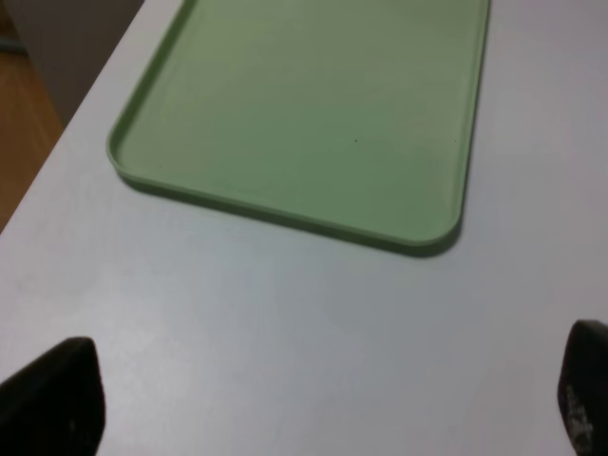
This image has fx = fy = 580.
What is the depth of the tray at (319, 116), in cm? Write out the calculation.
Actual size ≈ 27.3 cm
Edge pixels: (139, 85), (472, 129)
Size in the image = √((472 - 139)² + (129 - 85)²) = 336 px
Depth = focal length · actual size / size in the image = 580 · 27.3 / 336 = 47.1 cm
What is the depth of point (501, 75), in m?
0.51
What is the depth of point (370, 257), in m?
0.41
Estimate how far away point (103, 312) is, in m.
0.38
